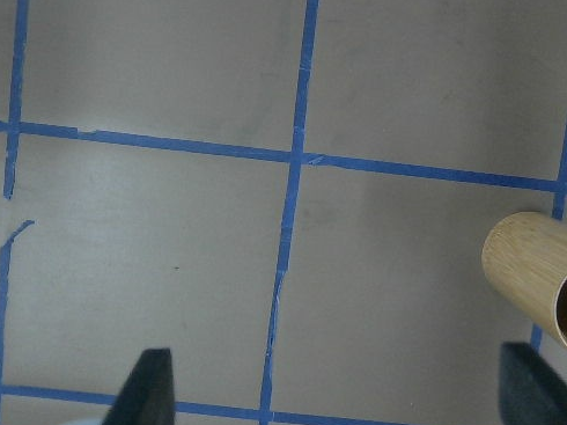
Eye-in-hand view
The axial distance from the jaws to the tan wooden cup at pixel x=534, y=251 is 24.1 cm.
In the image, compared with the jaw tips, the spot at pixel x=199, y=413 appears lower.
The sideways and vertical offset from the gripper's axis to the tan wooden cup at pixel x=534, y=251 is 16.8 cm to the right and 3.6 cm down.
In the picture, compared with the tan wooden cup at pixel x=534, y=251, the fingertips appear lower.
